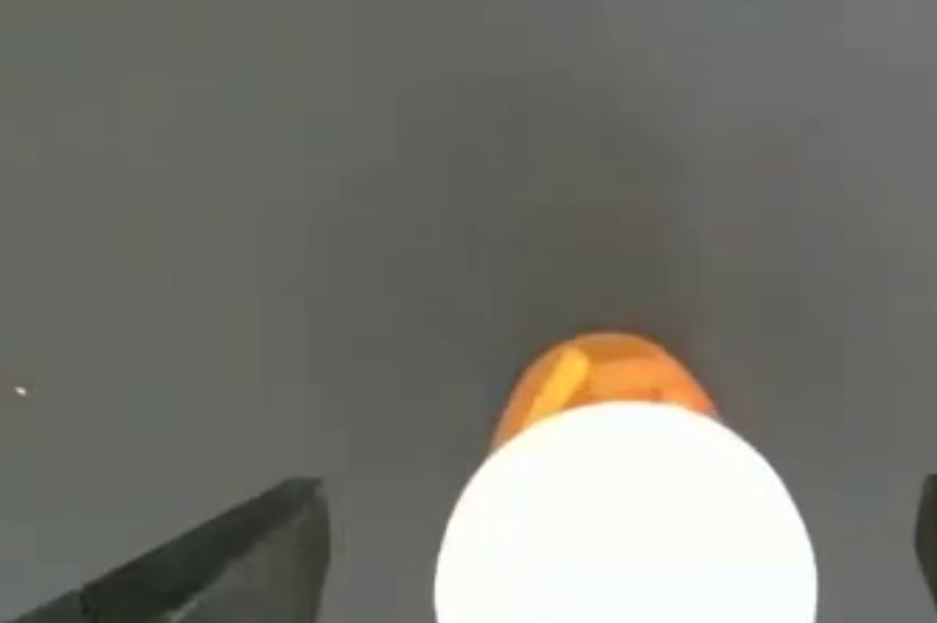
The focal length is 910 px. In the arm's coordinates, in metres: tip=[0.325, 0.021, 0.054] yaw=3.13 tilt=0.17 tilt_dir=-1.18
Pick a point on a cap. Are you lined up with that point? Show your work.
Cap: at (621, 582)
Where the gripper would land: (622, 510)
Error right in the image ≈ 0.000 m
Error up in the image ≈ -0.008 m
Image right, in the arm's axes = (cos(yaw), sin(yaw)) = (cos(3.13), sin(3.13)) = (-1.000, 0.012)
Image up, in the arm's axes = (-sin(yaw), cos(yaw)) = (-0.012, -1.000)
Move = error right × image right + error up × image up = 0.000 × (-1.000, 0.012) + (-0.008) × (-0.012, -1.000) = (0.000, 0.008) m
Target = tip + move = (0.325, 0.021) + (0.000, 0.008) = (0.325, 0.029) m
Distance to move = √(0.000² + 0.008²) = 0.008 m
Lined up (within 0.02 m)? 0.008 < 0.02, so yes
